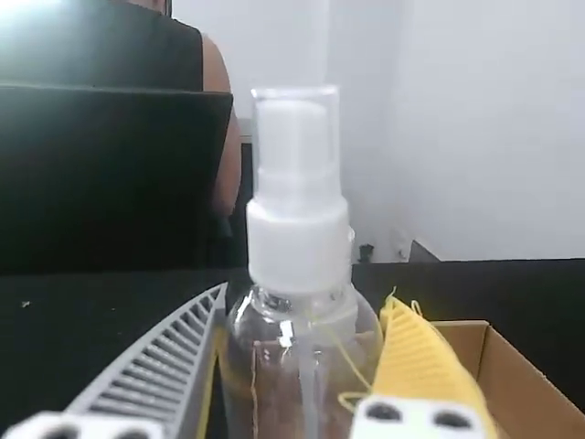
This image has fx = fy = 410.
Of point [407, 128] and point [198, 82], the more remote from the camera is point [407, 128].
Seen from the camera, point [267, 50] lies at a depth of 1.90 m.
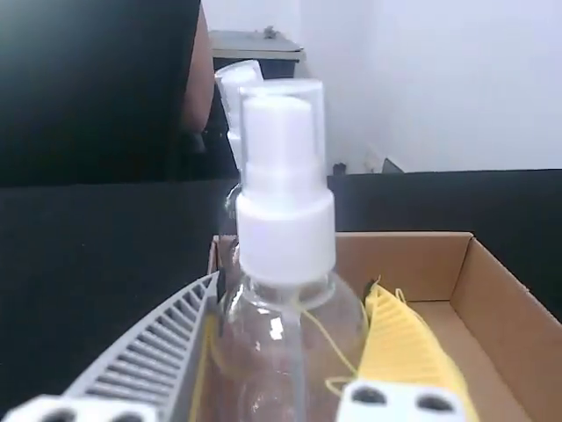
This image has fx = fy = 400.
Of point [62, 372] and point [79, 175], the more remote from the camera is point [79, 175].
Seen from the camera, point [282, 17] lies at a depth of 1.82 m.
